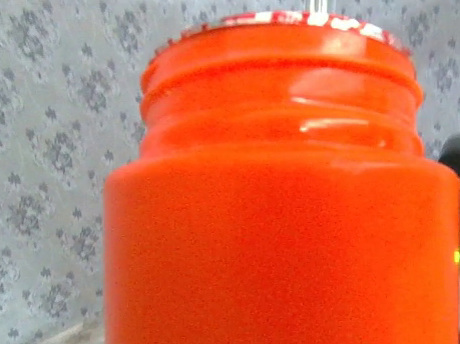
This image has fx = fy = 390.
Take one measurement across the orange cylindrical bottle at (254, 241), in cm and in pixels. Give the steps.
Physical span ≈ 5.2 cm
Endpoints: (105, 241), (458, 241)
Span in the image = 458 − 105 = 353 px
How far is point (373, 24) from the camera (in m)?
0.673
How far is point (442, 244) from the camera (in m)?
0.054
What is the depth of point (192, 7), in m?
0.561
